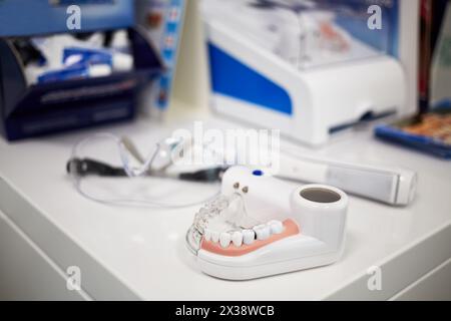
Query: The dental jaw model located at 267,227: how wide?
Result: 8.1cm
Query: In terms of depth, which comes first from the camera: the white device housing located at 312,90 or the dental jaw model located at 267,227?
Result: The dental jaw model
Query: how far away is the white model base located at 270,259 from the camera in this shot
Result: 58.7cm
